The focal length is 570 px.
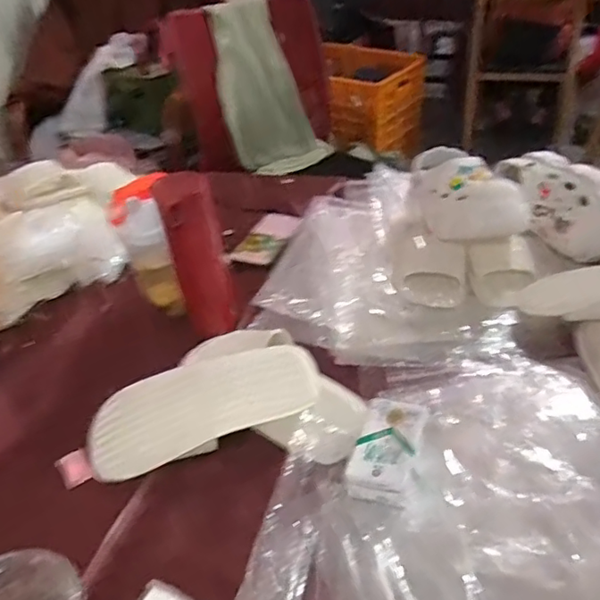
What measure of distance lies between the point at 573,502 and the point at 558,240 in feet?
1.47

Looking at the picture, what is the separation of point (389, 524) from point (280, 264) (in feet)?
1.48

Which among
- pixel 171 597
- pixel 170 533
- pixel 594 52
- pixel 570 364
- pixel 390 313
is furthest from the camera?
pixel 594 52

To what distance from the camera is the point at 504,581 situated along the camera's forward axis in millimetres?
468

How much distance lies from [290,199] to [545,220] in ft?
1.50

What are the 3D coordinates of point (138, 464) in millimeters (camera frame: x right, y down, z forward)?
(-172, 180, 627)

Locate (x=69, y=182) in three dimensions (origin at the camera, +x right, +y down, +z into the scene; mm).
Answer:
(-408, -203, 1123)

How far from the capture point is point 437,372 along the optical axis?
0.68m

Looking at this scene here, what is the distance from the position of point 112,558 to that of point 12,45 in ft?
5.49

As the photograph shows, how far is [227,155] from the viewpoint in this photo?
1641 millimetres

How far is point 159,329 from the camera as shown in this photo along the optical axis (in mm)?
807

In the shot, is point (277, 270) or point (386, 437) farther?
point (277, 270)

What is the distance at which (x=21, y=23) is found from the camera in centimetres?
181.8

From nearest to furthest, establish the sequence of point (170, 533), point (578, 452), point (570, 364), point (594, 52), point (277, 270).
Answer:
1. point (578, 452)
2. point (170, 533)
3. point (570, 364)
4. point (277, 270)
5. point (594, 52)

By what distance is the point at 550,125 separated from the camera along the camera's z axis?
2.11m

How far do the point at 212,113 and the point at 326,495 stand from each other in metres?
1.27

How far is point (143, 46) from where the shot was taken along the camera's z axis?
67.35 inches

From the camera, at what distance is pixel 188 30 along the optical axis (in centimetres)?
157.4

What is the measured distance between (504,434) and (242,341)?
12.67 inches

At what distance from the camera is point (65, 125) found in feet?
5.83

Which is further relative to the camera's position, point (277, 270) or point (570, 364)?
point (277, 270)

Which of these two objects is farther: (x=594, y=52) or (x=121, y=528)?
(x=594, y=52)

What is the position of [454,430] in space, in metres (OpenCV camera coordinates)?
(0.171, 0.145, 0.606)
